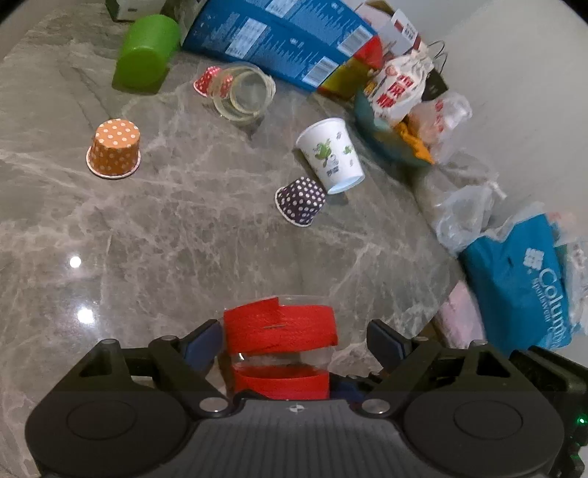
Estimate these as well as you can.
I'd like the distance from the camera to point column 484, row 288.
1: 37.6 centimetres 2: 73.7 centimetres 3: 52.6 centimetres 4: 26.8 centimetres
3
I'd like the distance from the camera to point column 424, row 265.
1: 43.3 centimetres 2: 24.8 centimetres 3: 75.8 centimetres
1
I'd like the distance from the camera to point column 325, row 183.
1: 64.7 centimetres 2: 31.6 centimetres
2
